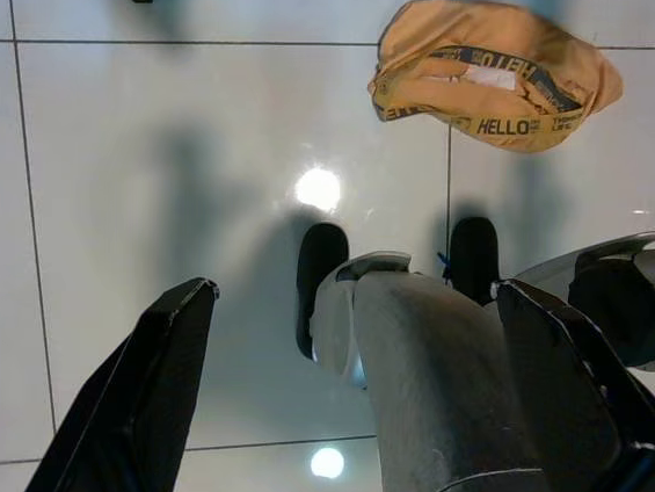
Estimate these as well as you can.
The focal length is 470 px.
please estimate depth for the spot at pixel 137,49 0.604 metres.
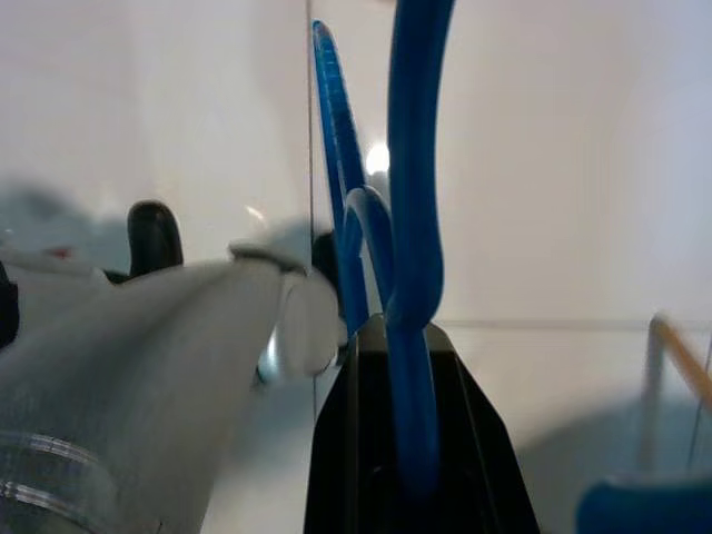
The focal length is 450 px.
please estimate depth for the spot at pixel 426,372 0.071 metres.
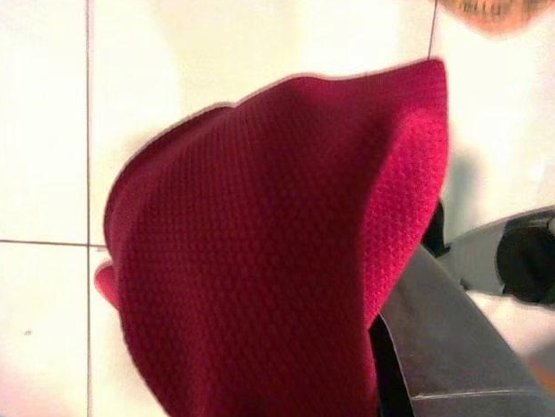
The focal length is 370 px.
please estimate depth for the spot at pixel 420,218 0.067 metres.
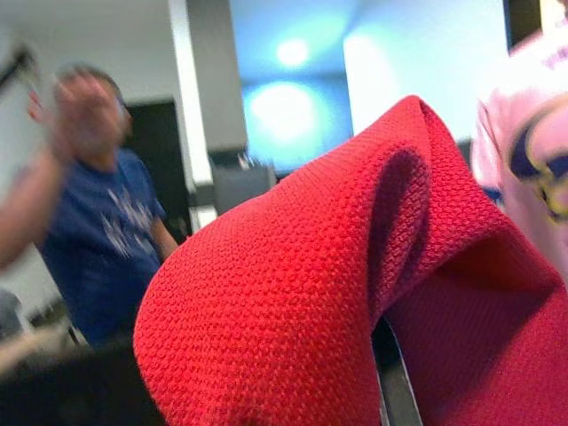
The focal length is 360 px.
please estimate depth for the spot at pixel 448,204 0.070 metres.
